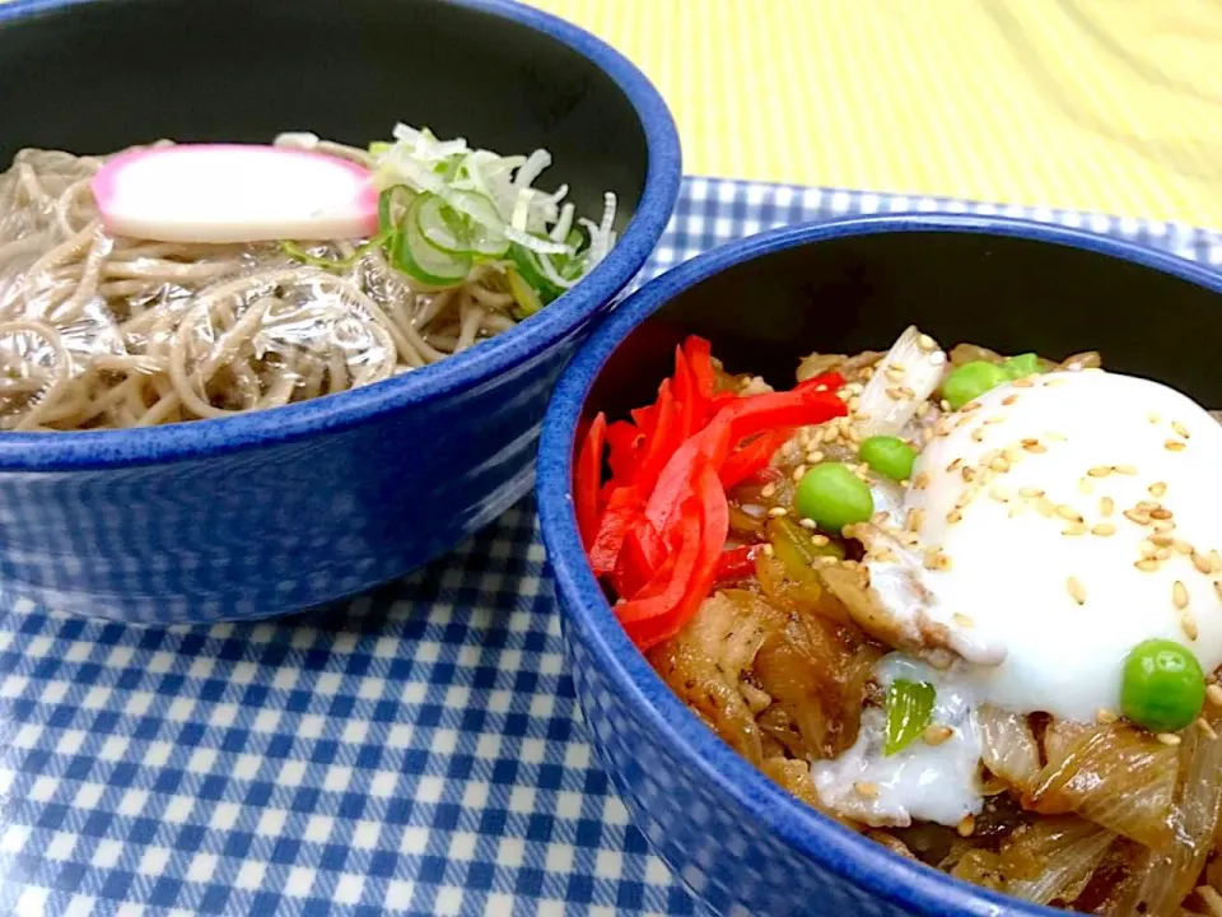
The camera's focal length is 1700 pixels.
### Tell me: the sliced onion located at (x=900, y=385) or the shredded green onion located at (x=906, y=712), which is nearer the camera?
The shredded green onion.

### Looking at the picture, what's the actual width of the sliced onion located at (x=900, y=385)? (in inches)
0.3 inches.

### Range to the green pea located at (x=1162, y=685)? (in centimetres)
18.7 centimetres.

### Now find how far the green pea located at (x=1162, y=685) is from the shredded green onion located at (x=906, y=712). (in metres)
0.028 metres.

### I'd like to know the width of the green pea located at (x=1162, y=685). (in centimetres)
1.0 centimetres.

